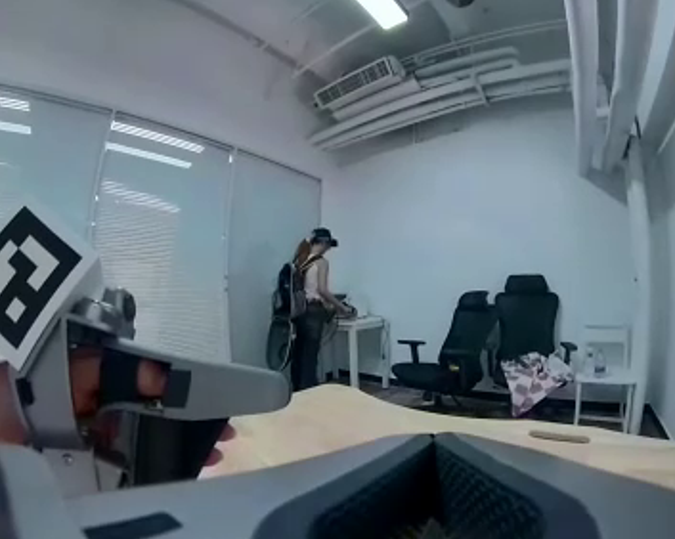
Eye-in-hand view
Out of point (475,237) and point (637,199), the one further from the camera is point (475,237).
Straight-line distance, point (285,123) to point (282,180): 0.67 metres.
Measured from the camera, point (282,180) sits behind point (568,346) by 1.76 metres.
